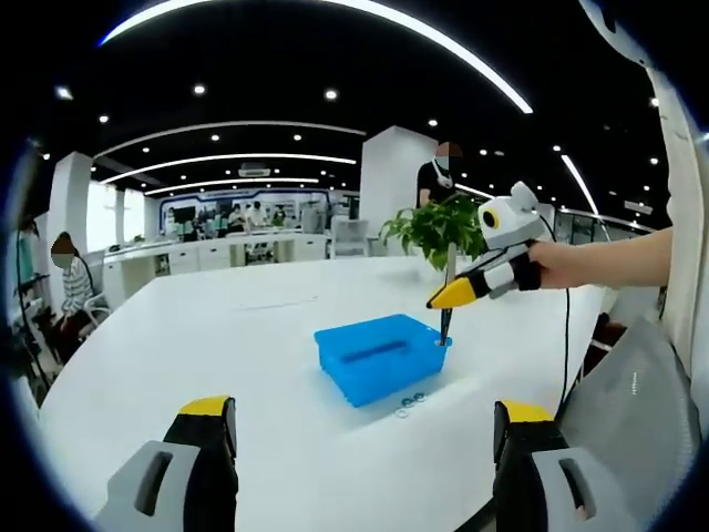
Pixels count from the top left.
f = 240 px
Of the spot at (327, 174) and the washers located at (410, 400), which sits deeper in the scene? spot at (327, 174)
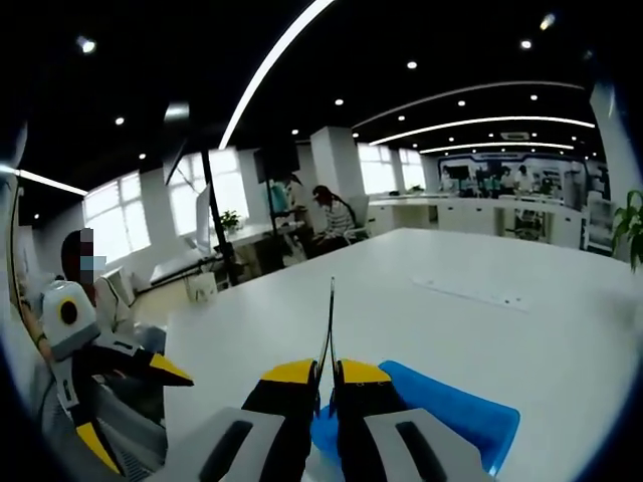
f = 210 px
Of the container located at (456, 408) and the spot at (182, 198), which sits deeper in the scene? spot at (182, 198)
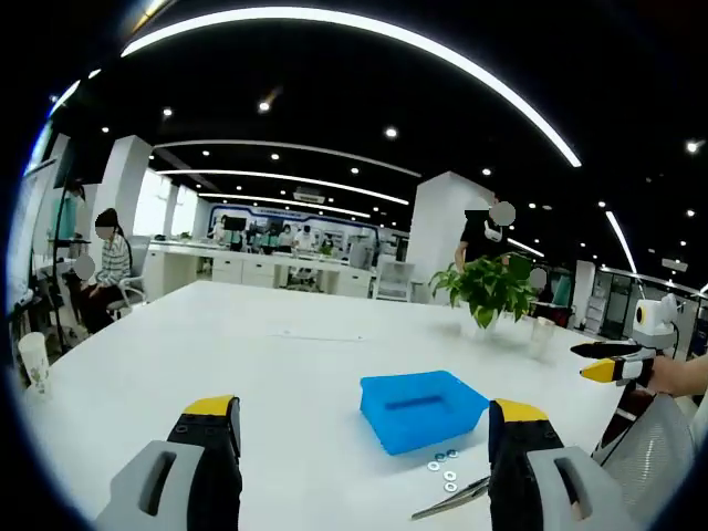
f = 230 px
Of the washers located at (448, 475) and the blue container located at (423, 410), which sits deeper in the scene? blue container
